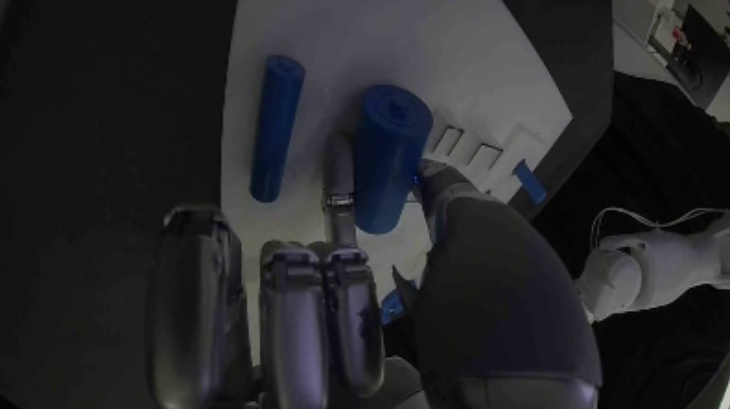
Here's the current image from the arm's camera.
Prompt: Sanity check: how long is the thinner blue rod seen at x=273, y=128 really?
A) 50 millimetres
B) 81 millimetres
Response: A) 50 millimetres

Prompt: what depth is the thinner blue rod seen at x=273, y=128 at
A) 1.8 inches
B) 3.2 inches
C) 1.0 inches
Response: B) 3.2 inches

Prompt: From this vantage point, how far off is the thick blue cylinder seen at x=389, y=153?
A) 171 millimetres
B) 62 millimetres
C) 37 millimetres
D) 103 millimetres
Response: D) 103 millimetres

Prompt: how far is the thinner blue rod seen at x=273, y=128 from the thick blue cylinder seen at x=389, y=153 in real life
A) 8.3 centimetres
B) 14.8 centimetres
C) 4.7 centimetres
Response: C) 4.7 centimetres

